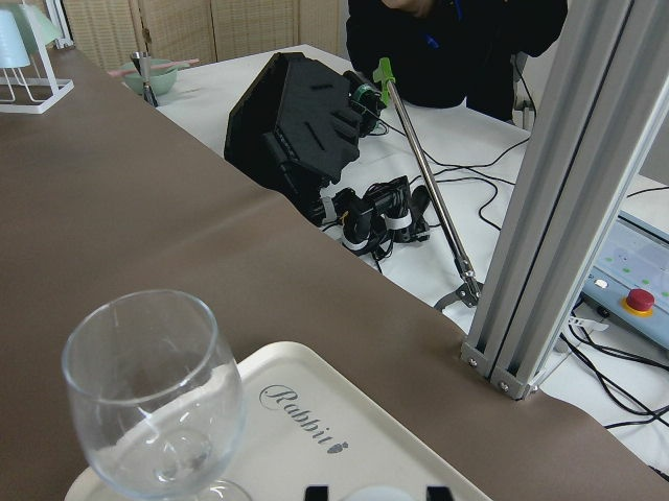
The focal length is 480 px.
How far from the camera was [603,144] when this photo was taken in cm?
28.2

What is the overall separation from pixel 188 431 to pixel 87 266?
0.40m

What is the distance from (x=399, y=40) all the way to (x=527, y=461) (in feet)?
3.38

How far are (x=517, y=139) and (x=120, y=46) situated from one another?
1.30m

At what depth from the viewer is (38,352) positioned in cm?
44.4

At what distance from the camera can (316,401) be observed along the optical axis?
0.41m

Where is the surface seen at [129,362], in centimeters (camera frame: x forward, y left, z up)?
(22.7, 9.7, -5.4)

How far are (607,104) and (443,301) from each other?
39.9 cm

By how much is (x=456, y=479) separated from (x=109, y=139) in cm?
70.7

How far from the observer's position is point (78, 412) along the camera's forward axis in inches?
7.73

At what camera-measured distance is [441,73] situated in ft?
3.72

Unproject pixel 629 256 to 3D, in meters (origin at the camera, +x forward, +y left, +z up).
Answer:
(0.702, -0.428, -0.011)

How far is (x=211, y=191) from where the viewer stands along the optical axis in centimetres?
66.2

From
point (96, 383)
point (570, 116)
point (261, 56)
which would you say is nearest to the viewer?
point (96, 383)

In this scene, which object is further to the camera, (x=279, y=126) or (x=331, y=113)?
(x=331, y=113)

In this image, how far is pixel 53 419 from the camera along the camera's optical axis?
0.39 m

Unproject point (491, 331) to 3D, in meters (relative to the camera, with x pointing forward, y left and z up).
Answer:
(0.408, -0.132, -0.070)

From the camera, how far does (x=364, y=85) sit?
3.286 feet

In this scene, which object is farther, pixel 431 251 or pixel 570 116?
pixel 431 251

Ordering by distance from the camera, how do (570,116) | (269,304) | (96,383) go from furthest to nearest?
(269,304), (570,116), (96,383)

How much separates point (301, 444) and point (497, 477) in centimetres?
15.0

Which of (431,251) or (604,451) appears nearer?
(604,451)

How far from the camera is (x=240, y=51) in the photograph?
6.778 feet
